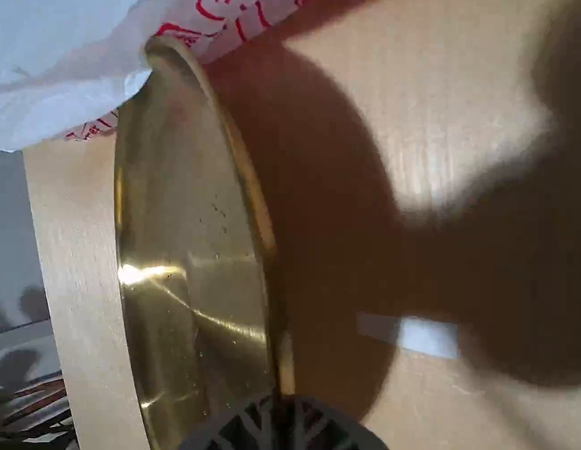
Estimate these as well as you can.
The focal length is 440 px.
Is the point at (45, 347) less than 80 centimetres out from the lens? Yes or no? no
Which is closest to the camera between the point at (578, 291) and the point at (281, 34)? the point at (578, 291)
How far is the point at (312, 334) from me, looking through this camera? 20.3 centimetres
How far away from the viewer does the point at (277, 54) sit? 19.5 centimetres
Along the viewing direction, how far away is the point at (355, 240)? 18.2 centimetres
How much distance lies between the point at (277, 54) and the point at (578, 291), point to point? 15.1 centimetres
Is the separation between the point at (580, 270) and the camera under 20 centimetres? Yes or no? yes
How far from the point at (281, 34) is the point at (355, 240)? 9.4 centimetres
